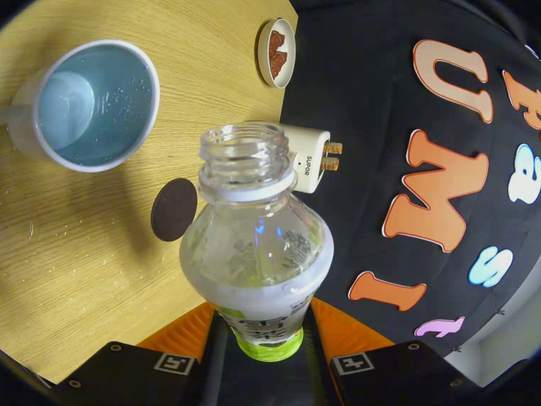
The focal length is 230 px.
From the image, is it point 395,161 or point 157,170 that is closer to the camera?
point 157,170

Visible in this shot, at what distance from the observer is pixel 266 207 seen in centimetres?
7.7

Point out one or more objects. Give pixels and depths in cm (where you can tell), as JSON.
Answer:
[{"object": "coaster", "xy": [174, 209], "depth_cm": 35.1}, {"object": "cup", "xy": [96, 104]}, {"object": "white plug adapter", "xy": [311, 160], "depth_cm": 41.2}, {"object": "small dish", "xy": [276, 52], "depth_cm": 43.6}, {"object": "table", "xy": [40, 279]}, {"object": "bottle", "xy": [258, 250], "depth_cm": 7.7}]

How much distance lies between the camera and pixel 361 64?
55.5 cm

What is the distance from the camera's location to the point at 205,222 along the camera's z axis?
3.25 inches

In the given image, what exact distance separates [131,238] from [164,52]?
0.955ft

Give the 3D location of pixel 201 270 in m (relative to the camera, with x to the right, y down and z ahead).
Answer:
(-0.025, 0.028, 0.080)

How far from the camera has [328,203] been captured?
0.69 m

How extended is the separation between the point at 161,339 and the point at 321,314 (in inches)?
3.41

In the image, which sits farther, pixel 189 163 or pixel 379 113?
pixel 379 113

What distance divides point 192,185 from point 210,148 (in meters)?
0.33

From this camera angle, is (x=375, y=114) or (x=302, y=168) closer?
(x=302, y=168)

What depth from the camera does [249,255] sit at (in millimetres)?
76

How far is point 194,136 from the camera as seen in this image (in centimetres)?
34.5

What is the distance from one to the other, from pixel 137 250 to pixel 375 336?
323mm

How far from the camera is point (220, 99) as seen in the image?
0.37 metres

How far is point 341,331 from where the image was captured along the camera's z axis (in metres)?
0.10

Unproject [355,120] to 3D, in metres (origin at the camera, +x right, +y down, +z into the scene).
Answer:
(0.246, -0.274, 0.607)
